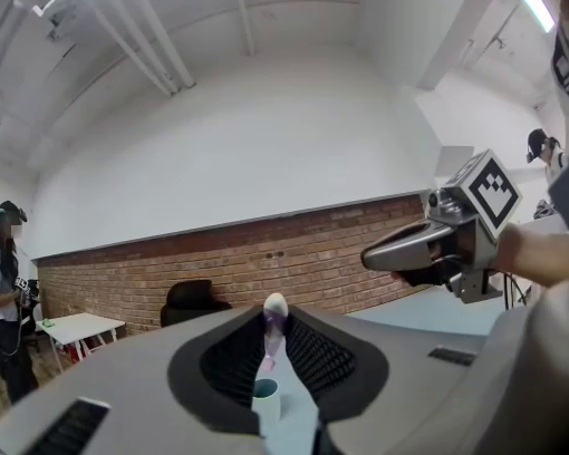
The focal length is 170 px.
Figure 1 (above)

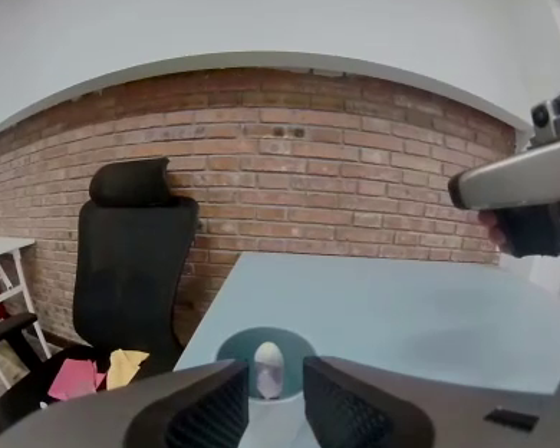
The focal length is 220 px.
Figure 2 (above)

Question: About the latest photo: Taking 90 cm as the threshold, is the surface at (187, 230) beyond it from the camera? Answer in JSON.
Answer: {"result": false}

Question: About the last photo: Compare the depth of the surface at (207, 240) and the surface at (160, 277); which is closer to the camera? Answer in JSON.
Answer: {"result": "surface at (160, 277)"}

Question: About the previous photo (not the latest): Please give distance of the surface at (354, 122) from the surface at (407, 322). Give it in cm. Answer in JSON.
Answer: {"result_cm": 118.9}

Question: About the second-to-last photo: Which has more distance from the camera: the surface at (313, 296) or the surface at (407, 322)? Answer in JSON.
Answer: {"result": "surface at (313, 296)"}

